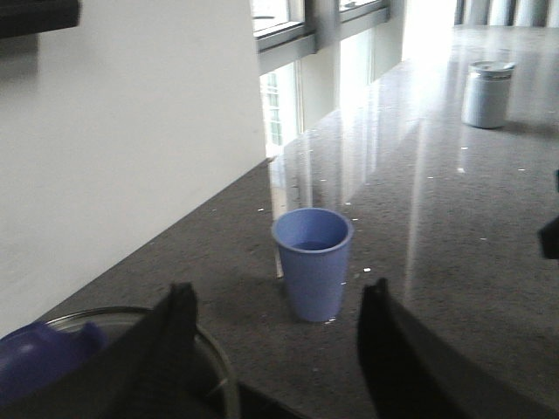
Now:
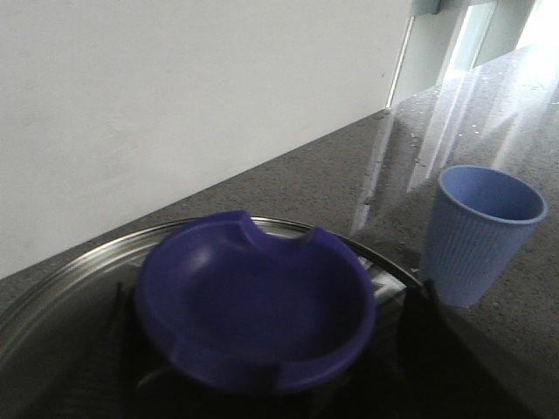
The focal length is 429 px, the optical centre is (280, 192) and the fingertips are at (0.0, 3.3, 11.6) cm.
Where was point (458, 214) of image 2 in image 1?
[289, 254]
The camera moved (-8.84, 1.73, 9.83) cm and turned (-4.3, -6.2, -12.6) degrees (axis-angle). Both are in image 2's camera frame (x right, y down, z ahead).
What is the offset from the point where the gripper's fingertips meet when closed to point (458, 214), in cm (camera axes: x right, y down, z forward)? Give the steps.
In image 1: (289, 254)
Lens distortion: small
With the camera's turn undone = (289, 254) rotated by (4.3, 6.2, 12.6) degrees = (325, 227)
Disparity in x = 325 - 458 = -133 px
Pixels from centre = 325 - 280 = 45 px
Depth = (focal length * move right - pixels from centre * move ahead) / disparity = (429 * (-8.84) - 45 * 9.83) / (-133) = (-3792.36 - 442.35) / (-133) = -4234.71 / (-133) = 31.8 cm
Right of the camera = (x - centre x) * depth / focal length = (458 - 280) * 31.8 / 429 = 13.2 cm
Down from the camera = (y - centre y) * depth / focal length = (214 - 192) * 31.8 / 429 = 1.6 cm
From the fingertips = (right, down, depth) - fingertips = (13.2, 1.6, 31.8) - (0.0, 3.3, 11.6) = (13.2, -1.7, 20.2) cm
If I closed now, would that point be between the fingertips? no
